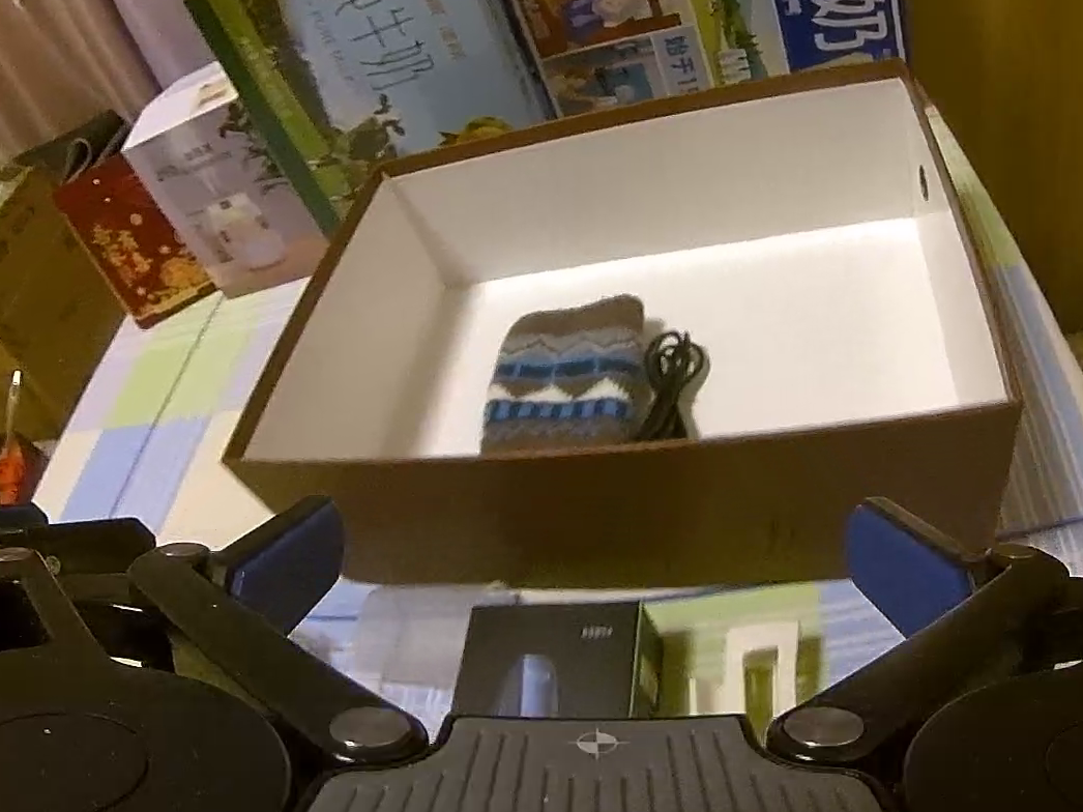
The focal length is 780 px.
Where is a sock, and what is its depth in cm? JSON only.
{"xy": [565, 384], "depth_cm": 43.3}
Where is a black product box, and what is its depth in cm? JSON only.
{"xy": [559, 660], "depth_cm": 29.8}
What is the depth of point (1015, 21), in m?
0.591
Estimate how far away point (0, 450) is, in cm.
104.5
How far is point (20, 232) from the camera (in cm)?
111.6
